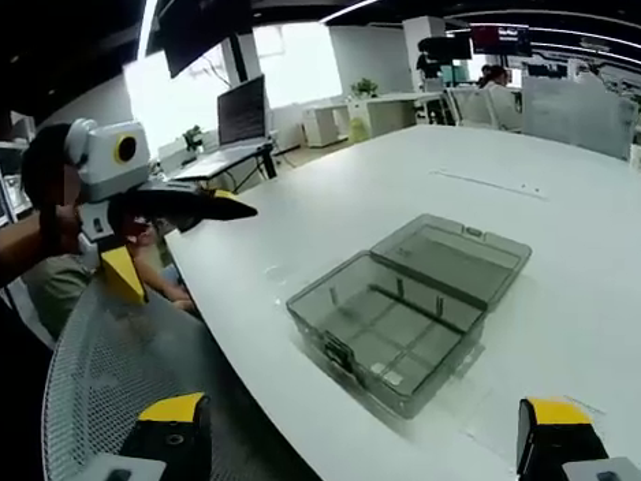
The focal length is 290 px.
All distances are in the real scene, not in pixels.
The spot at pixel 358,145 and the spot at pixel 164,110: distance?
around 143.0 inches
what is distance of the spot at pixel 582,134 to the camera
around 28.8 inches
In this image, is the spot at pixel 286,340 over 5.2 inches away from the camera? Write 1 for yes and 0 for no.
1
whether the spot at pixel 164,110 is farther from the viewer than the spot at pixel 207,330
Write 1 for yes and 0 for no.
1
